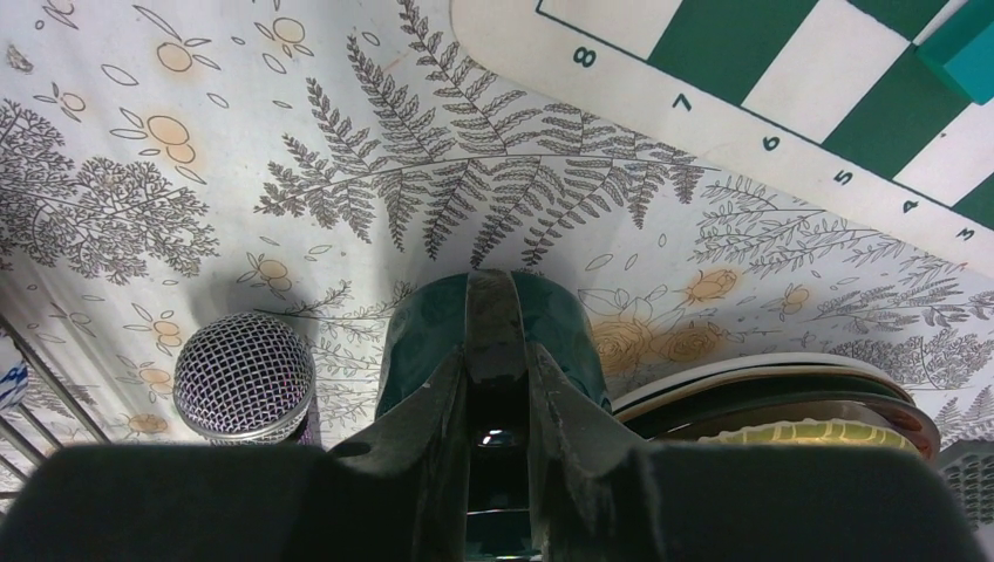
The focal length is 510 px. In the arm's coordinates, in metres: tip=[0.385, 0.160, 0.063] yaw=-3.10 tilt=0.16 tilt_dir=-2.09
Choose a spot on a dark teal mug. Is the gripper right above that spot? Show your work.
Dark teal mug: at (423, 340)
Going straight down, the gripper lands at: (499, 348)
Error right in the picture ≈ -0.023 m
Error up in the picture ≈ -0.009 m
Picture right, in the arm's axes = (cos(yaw), sin(yaw)) = (cos(-3.10), sin(-3.10)) = (-0.999, -0.042)
Picture up, in the arm's axes = (-sin(yaw), cos(yaw)) = (0.042, -0.999)
Move = error right × picture right + error up × picture up = -0.023 × (-0.999, -0.042) + (-0.009) × (0.042, -0.999) = (0.023, 0.010) m
New position = tip + move = (0.385, 0.160) + (0.023, 0.010) = (0.408, 0.170) m
Length of the move = √(0.023² + 0.010²) = 0.025 m
Lined up (within 0.02 m)? 0.025 ≥ 0.02, so no
